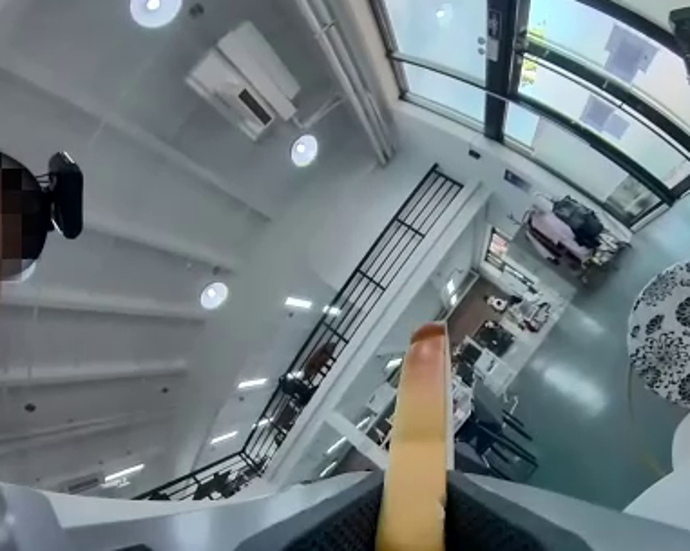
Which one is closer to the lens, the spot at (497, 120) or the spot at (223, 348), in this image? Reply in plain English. The spot at (497, 120), I think.
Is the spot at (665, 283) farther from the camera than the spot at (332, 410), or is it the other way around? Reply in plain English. The spot at (332, 410) is further.
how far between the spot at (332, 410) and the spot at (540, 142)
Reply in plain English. ~576 centimetres
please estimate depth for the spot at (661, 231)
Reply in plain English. That's 188 centimetres.
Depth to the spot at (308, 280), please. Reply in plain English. About 627 centimetres.
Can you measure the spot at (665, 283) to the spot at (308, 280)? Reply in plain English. approx 608 centimetres
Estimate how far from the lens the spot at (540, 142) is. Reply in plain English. Estimated at 318 centimetres.
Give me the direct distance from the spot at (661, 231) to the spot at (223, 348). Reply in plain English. Around 833 centimetres, point to point.
